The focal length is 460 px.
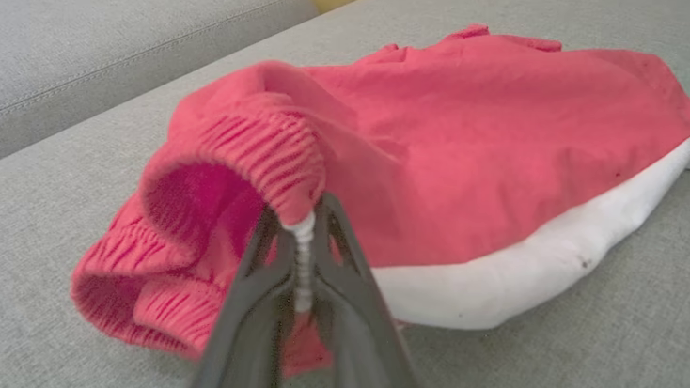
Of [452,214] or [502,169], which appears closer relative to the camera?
[452,214]

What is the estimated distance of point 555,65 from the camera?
23.1 cm

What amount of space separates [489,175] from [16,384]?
0.628 ft

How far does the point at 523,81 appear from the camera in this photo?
22.7 centimetres

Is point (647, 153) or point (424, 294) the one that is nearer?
point (424, 294)

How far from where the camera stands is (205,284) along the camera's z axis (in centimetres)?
13.1

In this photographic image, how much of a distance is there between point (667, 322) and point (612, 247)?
0.116 ft

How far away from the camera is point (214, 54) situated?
559 millimetres

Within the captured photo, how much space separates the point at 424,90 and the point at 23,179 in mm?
233

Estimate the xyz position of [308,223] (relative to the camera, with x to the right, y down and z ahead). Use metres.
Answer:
(-0.008, 0.006, 0.097)

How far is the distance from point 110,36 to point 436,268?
1.652 feet

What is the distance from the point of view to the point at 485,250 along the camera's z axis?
0.166 meters

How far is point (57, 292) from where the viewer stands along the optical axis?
18.2 cm

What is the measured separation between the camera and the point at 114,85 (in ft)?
1.577

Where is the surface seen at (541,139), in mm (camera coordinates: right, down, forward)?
(91, -25, 220)

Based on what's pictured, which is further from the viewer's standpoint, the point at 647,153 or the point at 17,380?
the point at 647,153

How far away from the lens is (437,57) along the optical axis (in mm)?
227

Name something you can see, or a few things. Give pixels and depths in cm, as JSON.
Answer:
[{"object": "elastic waistband", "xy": [263, 150], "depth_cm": 9.5}]
